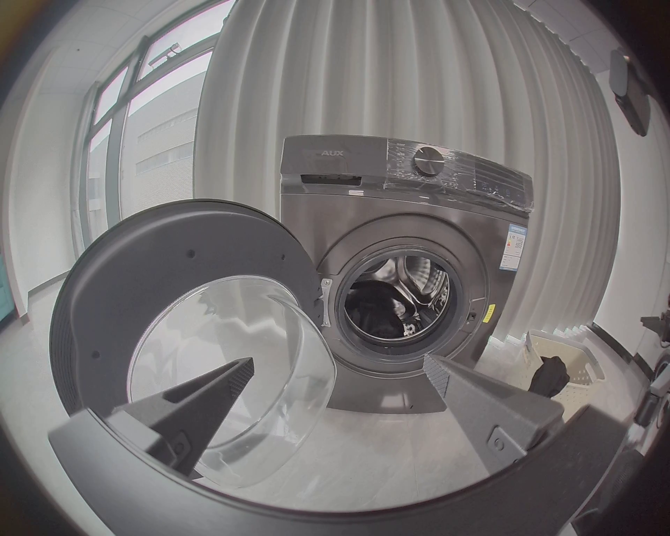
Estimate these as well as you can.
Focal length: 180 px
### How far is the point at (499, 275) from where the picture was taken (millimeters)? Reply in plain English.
The z-distance from the camera to the point at (499, 275) is 342 mm.

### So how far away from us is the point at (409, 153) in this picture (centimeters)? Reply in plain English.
The distance from the camera to the point at (409, 153) is 29.7 cm.

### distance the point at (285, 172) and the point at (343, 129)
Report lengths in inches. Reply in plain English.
The estimated distance from the point at (343, 129) to the point at (285, 172) is 20.6 in.

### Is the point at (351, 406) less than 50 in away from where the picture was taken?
yes

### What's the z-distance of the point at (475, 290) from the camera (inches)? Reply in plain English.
The camera sees the point at (475, 290) at a depth of 14.6 in.

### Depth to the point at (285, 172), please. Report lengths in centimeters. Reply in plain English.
In this image, the depth of the point at (285, 172) is roughly 32.8 cm.

